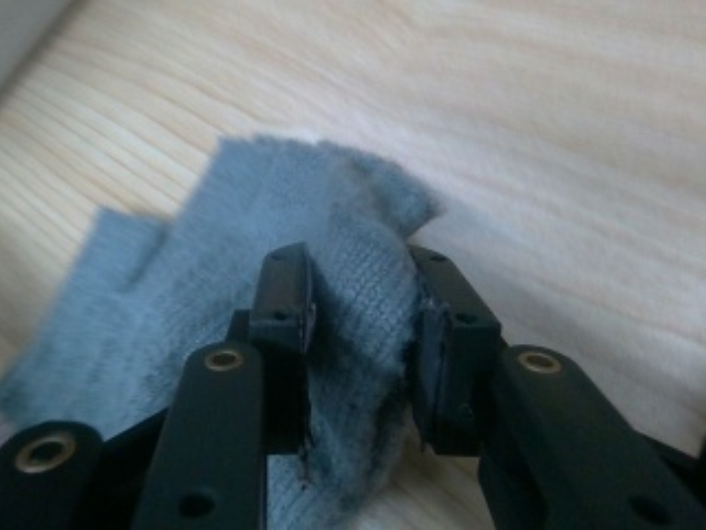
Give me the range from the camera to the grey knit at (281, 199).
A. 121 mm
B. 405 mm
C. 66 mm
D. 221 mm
A. 121 mm
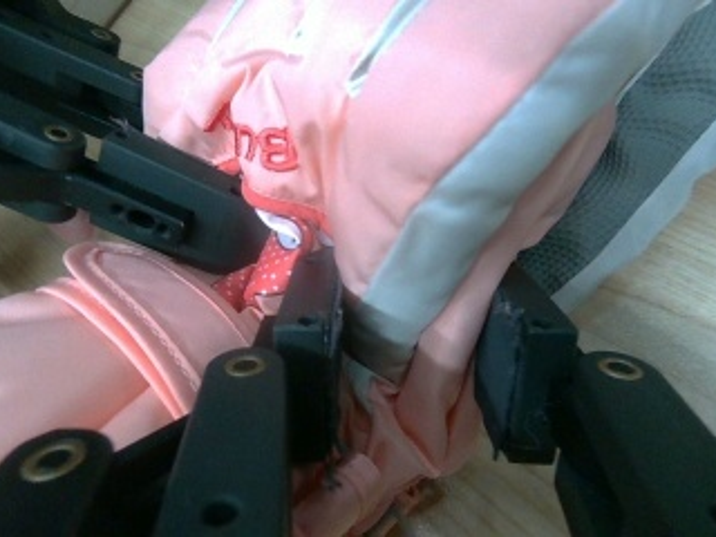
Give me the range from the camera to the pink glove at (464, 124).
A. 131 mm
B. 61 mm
B. 61 mm
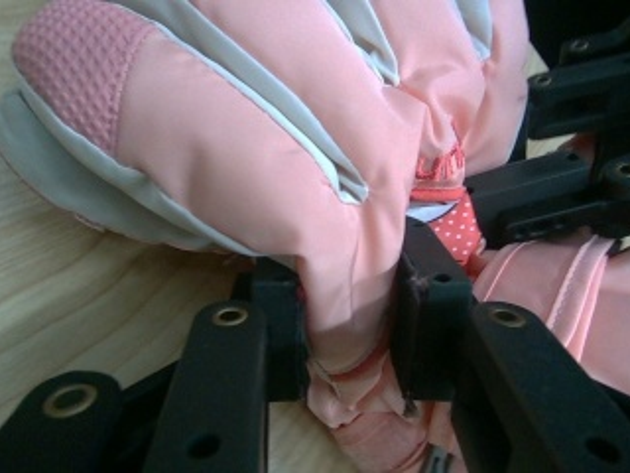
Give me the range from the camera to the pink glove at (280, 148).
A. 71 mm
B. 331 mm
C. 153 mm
A. 71 mm
